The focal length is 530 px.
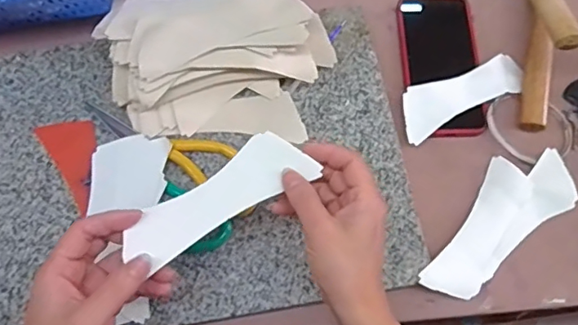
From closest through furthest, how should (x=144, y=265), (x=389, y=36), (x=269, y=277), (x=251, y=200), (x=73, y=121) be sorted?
(x=144, y=265)
(x=251, y=200)
(x=269, y=277)
(x=73, y=121)
(x=389, y=36)

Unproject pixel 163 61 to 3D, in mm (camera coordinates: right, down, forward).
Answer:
(-115, -92, 488)

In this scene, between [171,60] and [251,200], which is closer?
[251,200]

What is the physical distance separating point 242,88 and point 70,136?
17.3cm

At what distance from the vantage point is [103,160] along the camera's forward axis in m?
0.500

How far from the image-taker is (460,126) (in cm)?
53.9

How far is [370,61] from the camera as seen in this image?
0.552 m

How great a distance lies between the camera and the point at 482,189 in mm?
524

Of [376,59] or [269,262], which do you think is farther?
[376,59]

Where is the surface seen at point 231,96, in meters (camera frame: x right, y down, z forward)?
(-0.057, -0.066, 0.533)

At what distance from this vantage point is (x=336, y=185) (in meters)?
0.417

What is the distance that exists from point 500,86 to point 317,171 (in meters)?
0.254

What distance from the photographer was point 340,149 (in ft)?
1.322

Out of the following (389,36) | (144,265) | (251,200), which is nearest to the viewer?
(144,265)

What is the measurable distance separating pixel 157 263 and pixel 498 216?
0.321m

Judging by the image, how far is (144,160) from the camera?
0.490m

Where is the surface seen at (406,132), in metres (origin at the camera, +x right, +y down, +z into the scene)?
(0.117, -0.030, 0.533)

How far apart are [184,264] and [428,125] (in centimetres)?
27.1

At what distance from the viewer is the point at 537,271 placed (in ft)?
1.647

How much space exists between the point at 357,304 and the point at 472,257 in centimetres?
17.2

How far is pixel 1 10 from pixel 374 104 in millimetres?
386

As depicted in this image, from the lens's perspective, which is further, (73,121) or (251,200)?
(73,121)

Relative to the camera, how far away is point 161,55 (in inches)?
19.22
